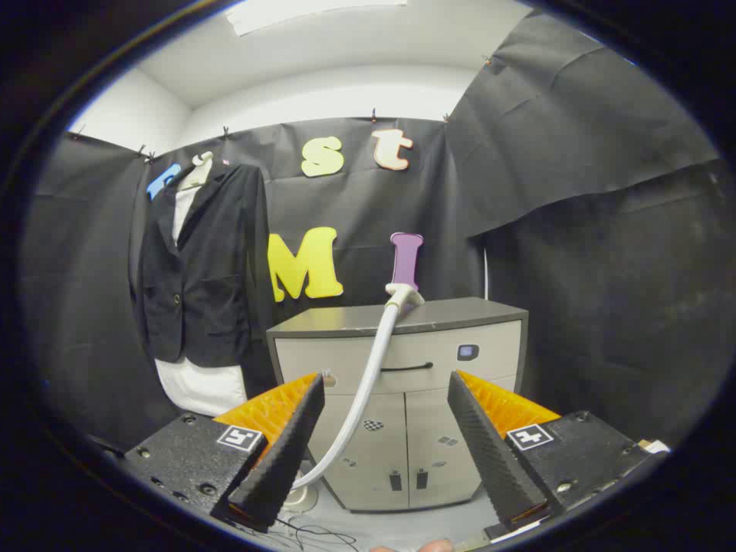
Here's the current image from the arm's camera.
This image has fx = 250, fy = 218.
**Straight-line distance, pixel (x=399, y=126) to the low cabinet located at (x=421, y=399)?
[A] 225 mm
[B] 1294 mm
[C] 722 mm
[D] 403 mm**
B

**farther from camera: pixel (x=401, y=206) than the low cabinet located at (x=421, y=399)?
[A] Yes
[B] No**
A

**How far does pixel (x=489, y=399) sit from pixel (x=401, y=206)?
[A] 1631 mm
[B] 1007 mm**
B

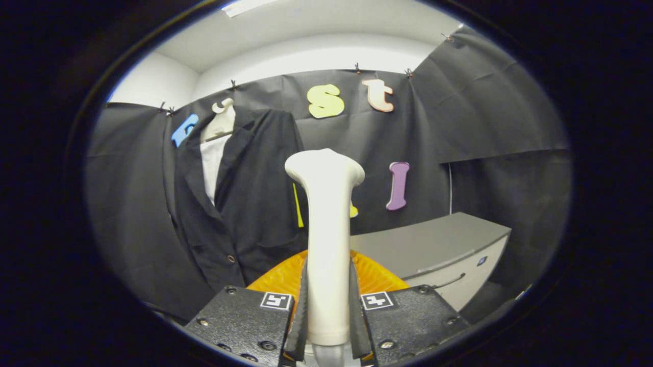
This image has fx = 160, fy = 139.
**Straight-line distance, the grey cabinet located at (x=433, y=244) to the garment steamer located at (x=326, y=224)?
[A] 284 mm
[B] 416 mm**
B

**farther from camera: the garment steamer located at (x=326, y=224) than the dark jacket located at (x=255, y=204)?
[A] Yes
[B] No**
B

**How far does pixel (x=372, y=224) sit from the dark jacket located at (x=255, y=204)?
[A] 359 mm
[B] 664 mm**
B

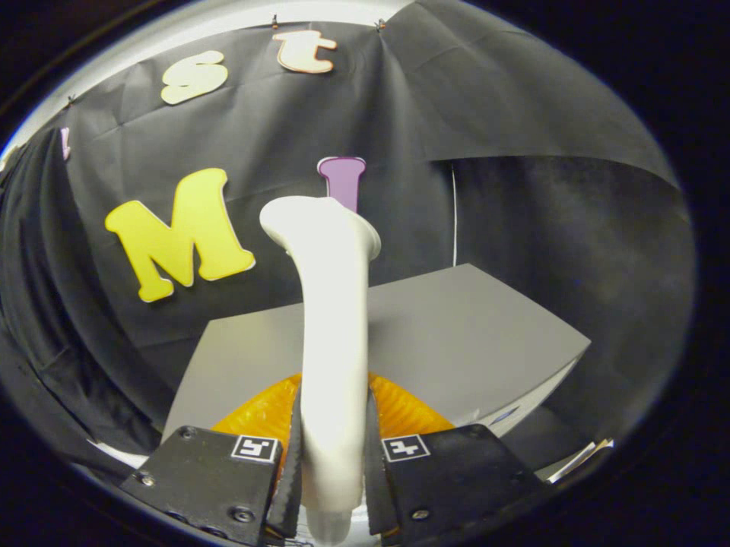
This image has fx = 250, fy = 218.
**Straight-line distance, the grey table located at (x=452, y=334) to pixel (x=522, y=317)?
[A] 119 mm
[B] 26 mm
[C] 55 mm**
A

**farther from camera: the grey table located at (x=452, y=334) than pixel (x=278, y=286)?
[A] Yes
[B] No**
B

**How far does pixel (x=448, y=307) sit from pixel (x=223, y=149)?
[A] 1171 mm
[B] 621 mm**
B

